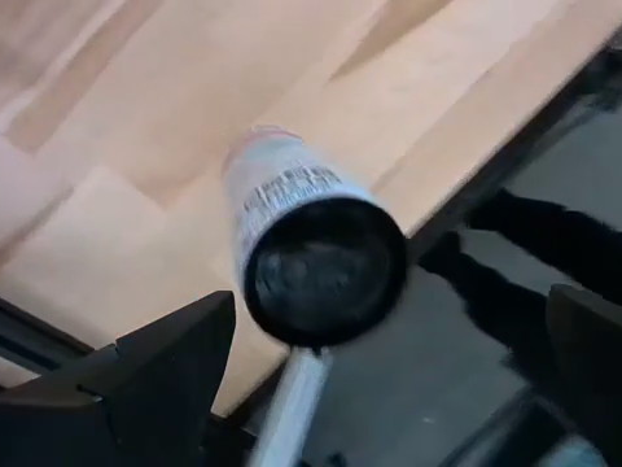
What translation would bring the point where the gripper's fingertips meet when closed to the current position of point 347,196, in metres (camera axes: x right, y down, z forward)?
(-0.008, -0.031, 0.020)

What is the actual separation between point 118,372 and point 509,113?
31.3 cm

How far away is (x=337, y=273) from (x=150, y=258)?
0.612 ft

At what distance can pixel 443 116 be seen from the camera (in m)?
0.290

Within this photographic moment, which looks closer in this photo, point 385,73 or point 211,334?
point 211,334

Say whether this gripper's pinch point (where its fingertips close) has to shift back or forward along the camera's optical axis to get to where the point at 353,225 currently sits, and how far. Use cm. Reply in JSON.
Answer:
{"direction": "forward", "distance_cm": 2.3}

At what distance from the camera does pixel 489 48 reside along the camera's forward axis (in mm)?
279

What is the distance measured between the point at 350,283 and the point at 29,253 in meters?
0.224

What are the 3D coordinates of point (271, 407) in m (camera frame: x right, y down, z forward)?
(-0.032, 0.144, 0.349)

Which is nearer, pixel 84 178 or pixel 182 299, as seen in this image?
pixel 84 178

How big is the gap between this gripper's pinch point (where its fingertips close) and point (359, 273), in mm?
30

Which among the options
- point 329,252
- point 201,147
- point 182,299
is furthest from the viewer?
point 182,299

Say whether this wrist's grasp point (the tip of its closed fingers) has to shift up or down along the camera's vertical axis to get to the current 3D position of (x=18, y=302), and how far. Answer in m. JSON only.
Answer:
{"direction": "down", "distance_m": 0.024}

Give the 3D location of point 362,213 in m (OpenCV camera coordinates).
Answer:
(0.016, -0.006, 0.130)

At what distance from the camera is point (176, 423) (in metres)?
0.081

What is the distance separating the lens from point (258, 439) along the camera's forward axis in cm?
31.9

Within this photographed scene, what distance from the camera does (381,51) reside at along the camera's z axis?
265mm

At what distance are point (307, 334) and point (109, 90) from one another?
0.618ft

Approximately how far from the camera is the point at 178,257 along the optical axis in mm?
287

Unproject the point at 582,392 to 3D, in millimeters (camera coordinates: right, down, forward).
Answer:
(59, 35, 86)

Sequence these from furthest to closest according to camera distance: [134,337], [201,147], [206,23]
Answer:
[201,147]
[206,23]
[134,337]

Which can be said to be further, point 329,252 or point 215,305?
point 329,252

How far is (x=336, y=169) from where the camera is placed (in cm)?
16.1

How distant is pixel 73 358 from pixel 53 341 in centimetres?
1.6

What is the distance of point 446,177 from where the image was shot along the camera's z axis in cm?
30.8

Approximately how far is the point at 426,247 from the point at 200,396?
0.265 m

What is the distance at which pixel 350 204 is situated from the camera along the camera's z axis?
0.422 feet
